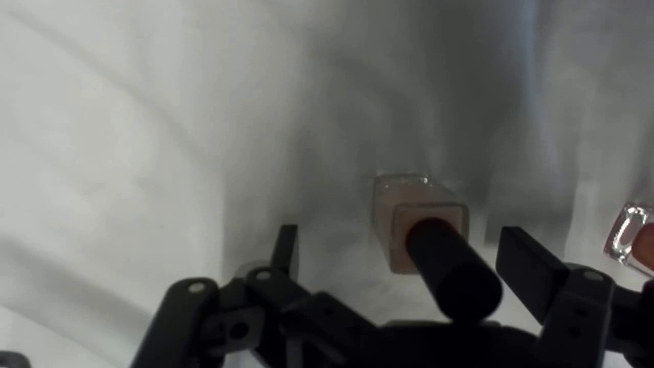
the tall black cap measured width = 16 millimetres
closer one (the orange-red bottle at (628, 235), the pale pink nail polish bottle at (403, 220)) = the pale pink nail polish bottle
